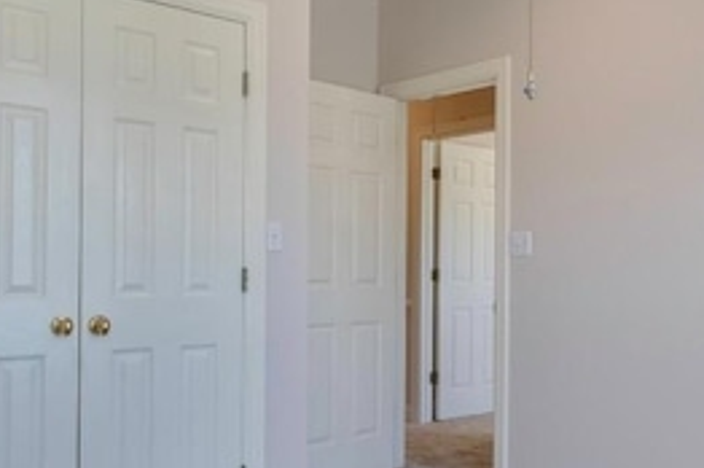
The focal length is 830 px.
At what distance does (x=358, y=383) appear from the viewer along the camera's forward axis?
173 inches

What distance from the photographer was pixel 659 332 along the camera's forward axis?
129 inches

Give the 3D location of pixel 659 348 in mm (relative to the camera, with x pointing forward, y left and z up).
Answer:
(3275, -1269, -470)

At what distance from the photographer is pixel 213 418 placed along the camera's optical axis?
10.1ft

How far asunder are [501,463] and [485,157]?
2.84 metres

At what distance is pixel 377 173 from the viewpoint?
453cm

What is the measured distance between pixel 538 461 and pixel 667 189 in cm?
138

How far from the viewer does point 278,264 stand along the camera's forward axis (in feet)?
10.8

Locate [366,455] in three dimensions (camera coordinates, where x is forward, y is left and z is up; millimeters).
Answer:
(4394, -95, -1187)

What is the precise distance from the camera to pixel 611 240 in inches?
137

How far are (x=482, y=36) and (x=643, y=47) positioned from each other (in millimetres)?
936

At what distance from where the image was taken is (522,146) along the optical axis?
3882 millimetres

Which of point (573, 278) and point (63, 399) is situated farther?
point (573, 278)

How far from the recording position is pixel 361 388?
441 cm

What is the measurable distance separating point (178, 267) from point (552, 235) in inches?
66.6

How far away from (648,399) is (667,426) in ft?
0.43

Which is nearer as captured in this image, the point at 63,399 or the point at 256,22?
the point at 63,399

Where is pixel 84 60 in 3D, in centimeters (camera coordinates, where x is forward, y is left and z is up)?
(284, 85, 56)

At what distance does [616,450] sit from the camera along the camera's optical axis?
3411 mm

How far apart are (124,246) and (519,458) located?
6.80ft
